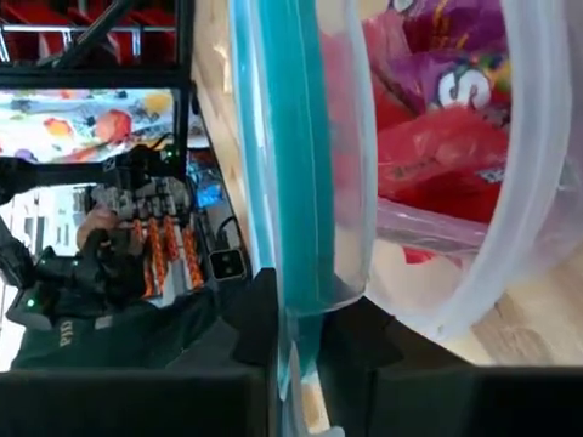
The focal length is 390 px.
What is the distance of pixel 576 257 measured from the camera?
0.460 feet

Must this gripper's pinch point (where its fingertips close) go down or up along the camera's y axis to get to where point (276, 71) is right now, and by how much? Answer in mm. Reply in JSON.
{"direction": "up", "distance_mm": 42}

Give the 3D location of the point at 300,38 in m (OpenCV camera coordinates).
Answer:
(0.001, -0.028, 0.062)

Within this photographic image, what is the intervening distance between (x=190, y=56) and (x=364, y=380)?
0.737 metres

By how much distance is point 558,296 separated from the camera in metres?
0.147

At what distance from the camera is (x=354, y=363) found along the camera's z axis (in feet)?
0.228

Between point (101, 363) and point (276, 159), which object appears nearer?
point (276, 159)

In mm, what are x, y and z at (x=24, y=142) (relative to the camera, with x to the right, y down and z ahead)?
(-1725, -492, 2408)

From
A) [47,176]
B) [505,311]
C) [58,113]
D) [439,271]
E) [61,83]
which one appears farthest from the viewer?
[58,113]

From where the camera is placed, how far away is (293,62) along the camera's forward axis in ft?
0.205

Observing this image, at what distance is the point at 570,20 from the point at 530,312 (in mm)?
102

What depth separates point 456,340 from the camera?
194 mm

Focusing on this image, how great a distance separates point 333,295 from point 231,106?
1.511ft

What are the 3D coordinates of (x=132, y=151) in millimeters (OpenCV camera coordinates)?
(-351, -149, 847)

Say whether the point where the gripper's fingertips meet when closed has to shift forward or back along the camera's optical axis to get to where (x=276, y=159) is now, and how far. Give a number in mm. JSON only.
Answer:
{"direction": "back", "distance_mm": 44}

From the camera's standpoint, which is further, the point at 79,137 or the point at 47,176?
the point at 79,137

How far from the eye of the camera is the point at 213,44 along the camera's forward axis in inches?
21.88

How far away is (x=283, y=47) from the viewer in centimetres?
6.2

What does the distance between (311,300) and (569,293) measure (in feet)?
0.378

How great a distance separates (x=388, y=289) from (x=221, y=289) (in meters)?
0.277

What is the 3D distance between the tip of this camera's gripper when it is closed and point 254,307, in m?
0.032

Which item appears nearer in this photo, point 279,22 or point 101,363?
point 279,22

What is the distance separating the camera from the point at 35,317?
64.7 centimetres

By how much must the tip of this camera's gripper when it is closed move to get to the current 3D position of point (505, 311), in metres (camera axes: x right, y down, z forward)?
(0.085, 0.019, 0.058)

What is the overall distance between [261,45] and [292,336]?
0.179ft

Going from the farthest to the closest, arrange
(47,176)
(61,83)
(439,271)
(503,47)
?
1. (47,176)
2. (61,83)
3. (439,271)
4. (503,47)

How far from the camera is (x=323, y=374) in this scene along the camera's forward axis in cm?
8.8
